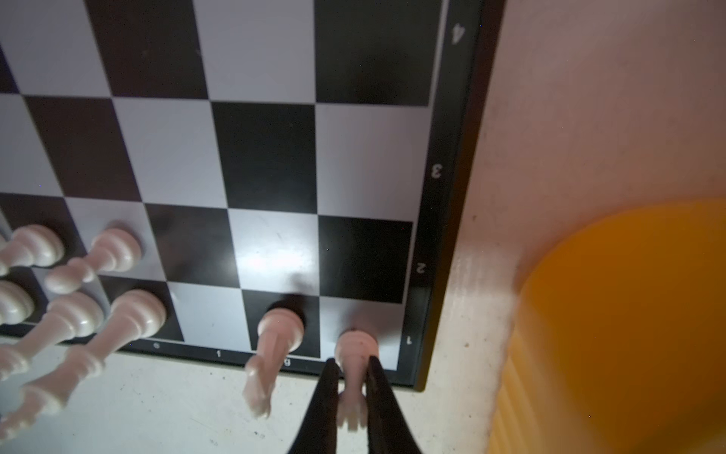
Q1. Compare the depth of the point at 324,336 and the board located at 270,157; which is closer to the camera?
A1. board located at 270,157

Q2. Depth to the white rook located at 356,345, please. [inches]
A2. 3.8

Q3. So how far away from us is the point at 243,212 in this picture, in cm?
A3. 8.8

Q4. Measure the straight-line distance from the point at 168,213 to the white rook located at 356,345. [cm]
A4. 8.2

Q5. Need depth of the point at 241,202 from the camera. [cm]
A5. 8.6

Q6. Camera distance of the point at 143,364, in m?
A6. 0.154

